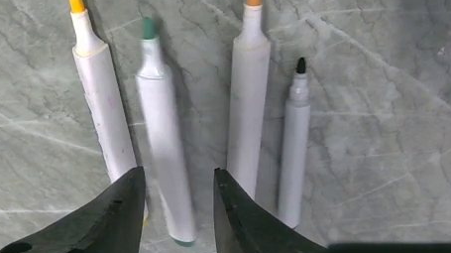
Input: From the wrist camera view, how far is the green cap seen at (x=149, y=26) from the fingertips? Use millimeters. Number only.
Output: 57
Input: What's the approach distance from the fingertips to the white pen barrel seen at (x=156, y=91)? Use millimeters. Number only.
Output: 18
